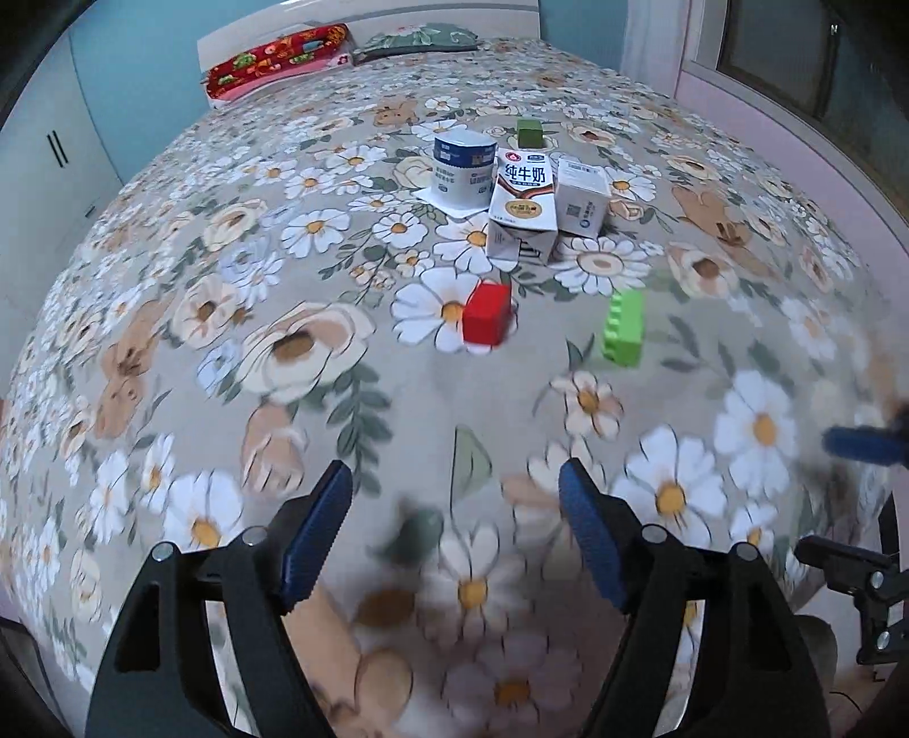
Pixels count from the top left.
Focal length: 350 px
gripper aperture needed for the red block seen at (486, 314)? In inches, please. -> Approximately 1.1 inches.
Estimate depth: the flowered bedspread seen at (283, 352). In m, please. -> Approximately 0.201 metres.
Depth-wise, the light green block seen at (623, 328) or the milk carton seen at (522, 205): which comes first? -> The light green block.
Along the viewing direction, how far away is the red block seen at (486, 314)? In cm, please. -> Approximately 18.9 centimetres.
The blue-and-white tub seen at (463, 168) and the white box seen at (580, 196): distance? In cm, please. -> Approximately 9.3 centimetres.
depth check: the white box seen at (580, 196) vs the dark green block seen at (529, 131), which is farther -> The dark green block.
